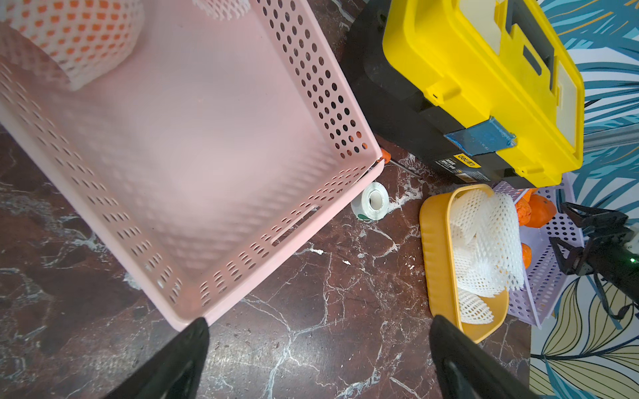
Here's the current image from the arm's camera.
> If this photo were mirrored left to right, would the part of the pink basket near (196, 151) end up on the right half?
yes
> From the camera's point of view, which way should the gripper move to get away from the short white tape roll, right or left?
left
> If I crop the image to keep only what lies left of the gripper, will the short white tape roll still be in the crop?
no
